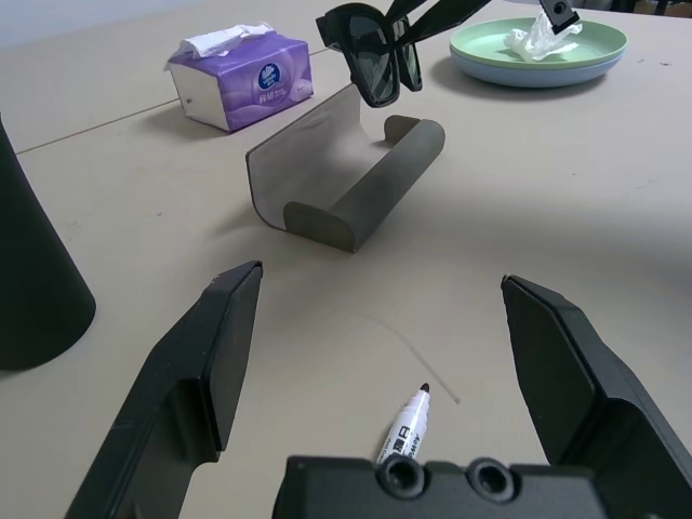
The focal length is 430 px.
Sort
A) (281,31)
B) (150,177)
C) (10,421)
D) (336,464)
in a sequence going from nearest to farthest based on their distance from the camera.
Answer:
1. (336,464)
2. (10,421)
3. (150,177)
4. (281,31)

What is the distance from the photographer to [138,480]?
6.3 cm

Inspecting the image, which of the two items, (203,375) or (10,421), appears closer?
(203,375)

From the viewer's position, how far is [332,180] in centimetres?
36.0

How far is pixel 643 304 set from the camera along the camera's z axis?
0.780 feet

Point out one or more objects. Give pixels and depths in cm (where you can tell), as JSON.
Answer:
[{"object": "uncapped marker", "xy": [401, 434], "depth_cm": 18.0}, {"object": "open grey glasses case", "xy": [347, 174]}]

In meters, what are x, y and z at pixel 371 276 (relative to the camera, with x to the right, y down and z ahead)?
(0.017, 0.009, 0.272)

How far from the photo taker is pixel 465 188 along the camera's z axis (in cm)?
33.6

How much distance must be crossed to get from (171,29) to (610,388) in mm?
974

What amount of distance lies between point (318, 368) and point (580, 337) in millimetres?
153

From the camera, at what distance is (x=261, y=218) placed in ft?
1.050

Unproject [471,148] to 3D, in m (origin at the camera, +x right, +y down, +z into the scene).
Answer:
(0.114, -0.102, 0.383)

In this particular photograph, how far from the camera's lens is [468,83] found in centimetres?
49.7

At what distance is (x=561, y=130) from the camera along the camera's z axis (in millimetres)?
395

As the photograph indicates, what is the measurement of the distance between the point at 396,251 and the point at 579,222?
0.131 meters

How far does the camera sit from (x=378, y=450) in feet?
0.620

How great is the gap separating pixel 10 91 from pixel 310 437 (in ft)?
2.304

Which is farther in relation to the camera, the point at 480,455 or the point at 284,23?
the point at 284,23
